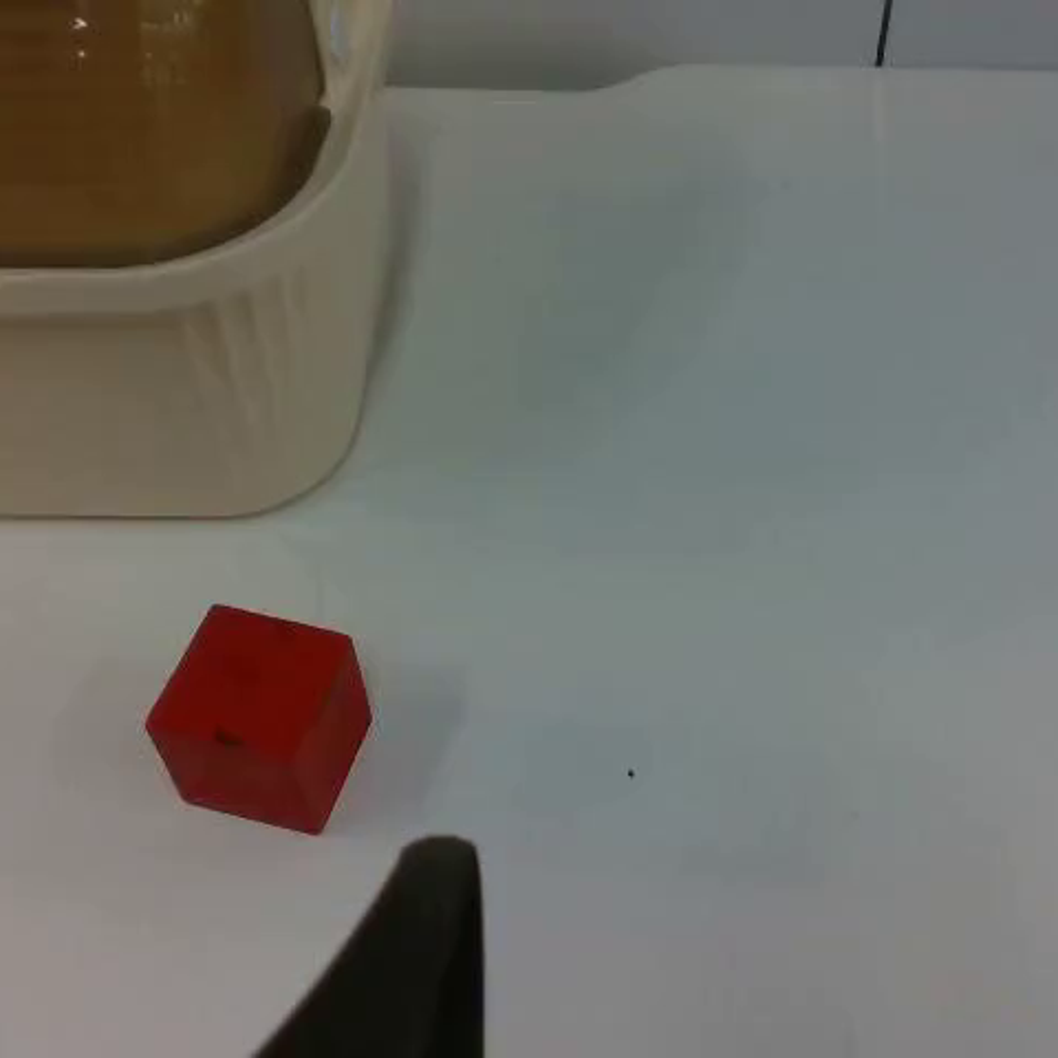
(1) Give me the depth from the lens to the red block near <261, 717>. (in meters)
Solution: Approx. 0.42m
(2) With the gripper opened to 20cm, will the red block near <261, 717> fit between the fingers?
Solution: Yes
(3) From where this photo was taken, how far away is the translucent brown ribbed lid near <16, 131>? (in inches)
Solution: Approx. 16in
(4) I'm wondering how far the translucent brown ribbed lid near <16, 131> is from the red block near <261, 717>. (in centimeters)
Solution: Approx. 19cm
